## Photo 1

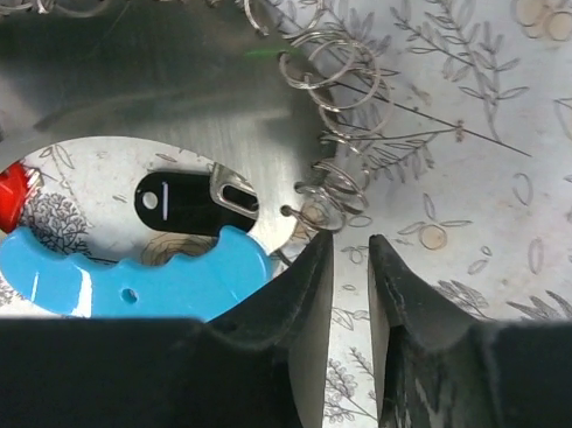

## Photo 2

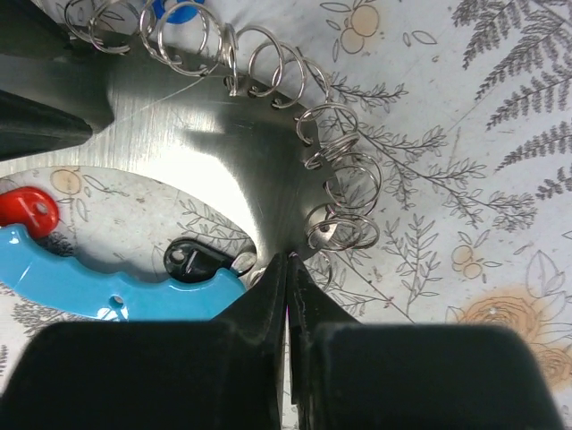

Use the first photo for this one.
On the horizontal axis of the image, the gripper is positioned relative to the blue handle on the right.
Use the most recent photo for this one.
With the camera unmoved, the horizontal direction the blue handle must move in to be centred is right.
